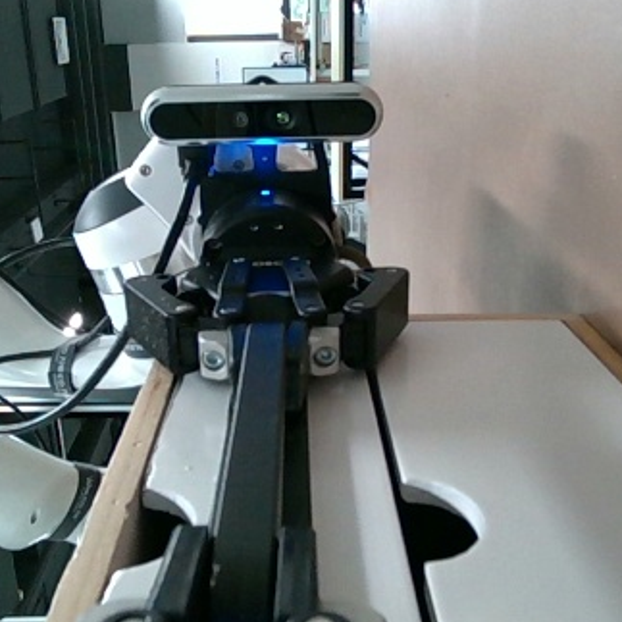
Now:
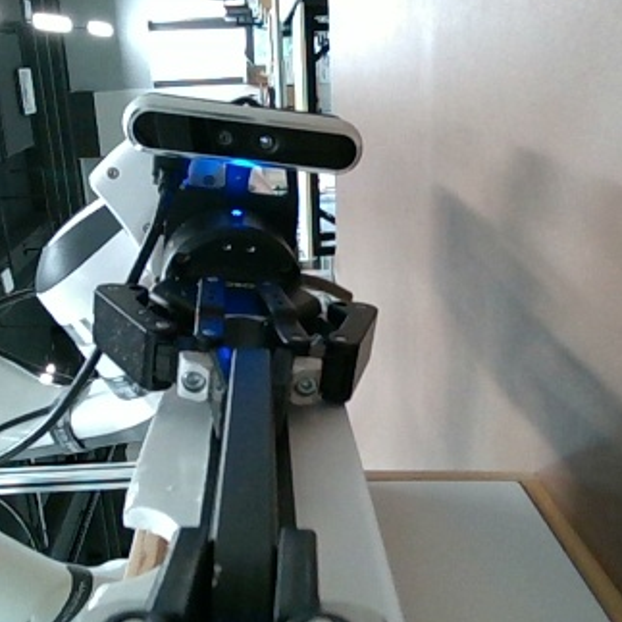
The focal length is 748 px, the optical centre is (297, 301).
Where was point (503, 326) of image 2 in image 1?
[549, 164]
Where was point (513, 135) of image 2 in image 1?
out of view
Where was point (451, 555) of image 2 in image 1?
[488, 359]
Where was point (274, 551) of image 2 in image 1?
on the gripper
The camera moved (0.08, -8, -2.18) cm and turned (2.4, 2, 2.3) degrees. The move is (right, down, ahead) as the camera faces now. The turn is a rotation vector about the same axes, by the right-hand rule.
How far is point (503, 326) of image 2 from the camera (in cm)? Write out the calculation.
Same point in image 1: (549, 164)
Lens distortion: small
Without the rotation = (549, 164) rotated by (-2.4, -2, -2.3) degrees = (514, 188)
Shift in y = 188 - 326 = -138 px
Pixels from centre = 188 - 301 = -113 px
Depth = (focal length · move down - pixels from centre · move ahead) / shift = (748 · (-8) - (-113) · (-2.18)) / (-138) = (-5984 - 246.34) / (-138) = -6230.34 / (-138) = 45.1 cm
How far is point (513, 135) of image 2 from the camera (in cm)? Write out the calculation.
Same point in image 1: out of view, so can't triangulate
Depth ≈ 41.5 cm
